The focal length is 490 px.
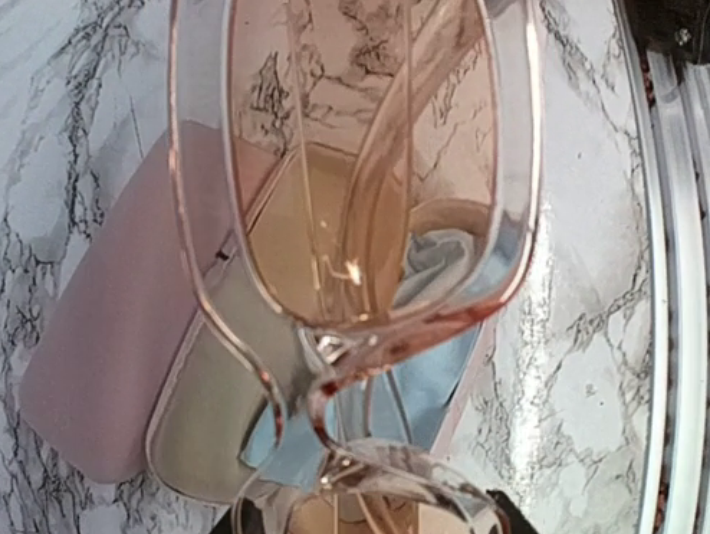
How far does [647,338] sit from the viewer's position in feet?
0.707

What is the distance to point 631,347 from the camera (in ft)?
0.705

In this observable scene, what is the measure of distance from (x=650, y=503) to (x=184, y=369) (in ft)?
0.766

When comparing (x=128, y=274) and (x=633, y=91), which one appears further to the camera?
(x=633, y=91)

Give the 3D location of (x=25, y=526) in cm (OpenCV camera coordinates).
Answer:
(-17.7, 13.8, 19.4)

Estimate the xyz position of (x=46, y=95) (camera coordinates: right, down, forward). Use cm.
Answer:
(-19.4, -10.6, 25.0)

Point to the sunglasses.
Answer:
[360, 140]

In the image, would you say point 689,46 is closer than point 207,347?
No

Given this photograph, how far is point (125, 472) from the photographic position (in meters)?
0.175

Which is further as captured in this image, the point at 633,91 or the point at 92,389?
the point at 633,91

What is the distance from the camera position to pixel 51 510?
197mm

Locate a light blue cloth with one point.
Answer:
(410, 390)

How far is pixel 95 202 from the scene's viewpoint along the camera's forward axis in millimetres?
234

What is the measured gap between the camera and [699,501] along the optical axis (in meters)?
0.197

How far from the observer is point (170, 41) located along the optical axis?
256mm

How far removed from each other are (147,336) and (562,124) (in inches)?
9.14

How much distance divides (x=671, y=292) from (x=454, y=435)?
0.465ft

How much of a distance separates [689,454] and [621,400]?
58 millimetres

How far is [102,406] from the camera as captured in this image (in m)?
0.178
